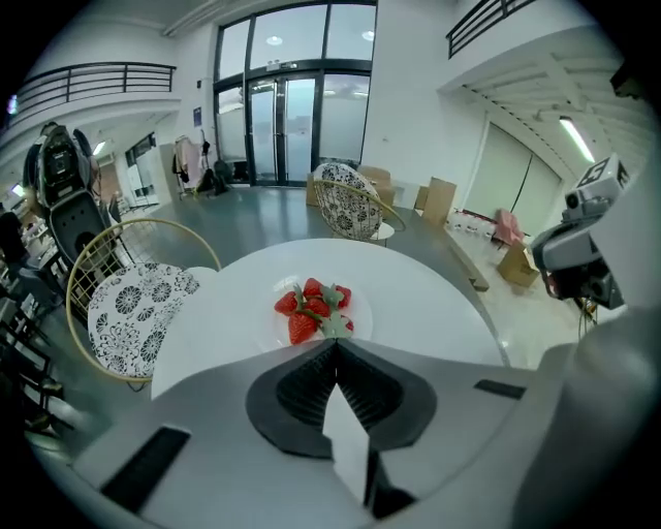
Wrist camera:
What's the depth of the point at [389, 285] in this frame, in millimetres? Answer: Approximately 252 millimetres.
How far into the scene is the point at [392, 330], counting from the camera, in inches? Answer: Approximately 7.4 inches.
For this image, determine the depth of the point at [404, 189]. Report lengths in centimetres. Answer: Approximately 269.7 centimetres.
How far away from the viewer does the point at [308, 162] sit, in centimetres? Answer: Approximately 295.8 centimetres.
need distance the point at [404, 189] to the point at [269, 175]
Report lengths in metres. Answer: Approximately 2.947 metres.
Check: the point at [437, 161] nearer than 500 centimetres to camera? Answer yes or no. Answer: Yes.
